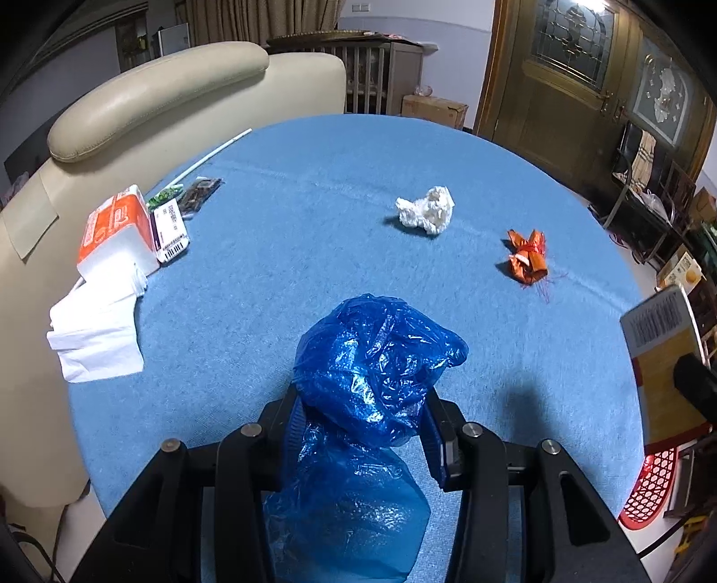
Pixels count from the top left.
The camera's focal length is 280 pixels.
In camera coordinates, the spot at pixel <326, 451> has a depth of 8.9 cm.
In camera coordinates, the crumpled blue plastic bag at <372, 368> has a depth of 9.3 cm.
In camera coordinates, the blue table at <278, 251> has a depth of 26.6 cm.
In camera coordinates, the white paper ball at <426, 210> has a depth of 26.7 cm.
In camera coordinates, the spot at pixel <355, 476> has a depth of 8.1 cm.
